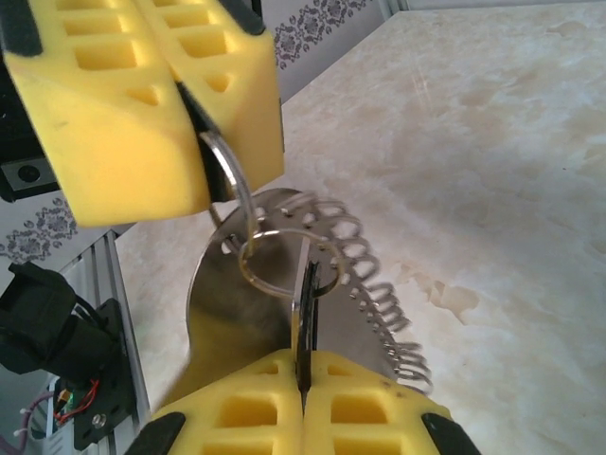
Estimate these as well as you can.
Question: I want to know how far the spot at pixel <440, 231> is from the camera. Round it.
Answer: 35 centimetres

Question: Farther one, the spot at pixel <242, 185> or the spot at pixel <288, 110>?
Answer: the spot at pixel <288, 110>

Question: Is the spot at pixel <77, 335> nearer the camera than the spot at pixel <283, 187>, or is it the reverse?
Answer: the spot at pixel <77, 335>

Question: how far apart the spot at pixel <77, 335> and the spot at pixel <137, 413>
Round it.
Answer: 11 centimetres

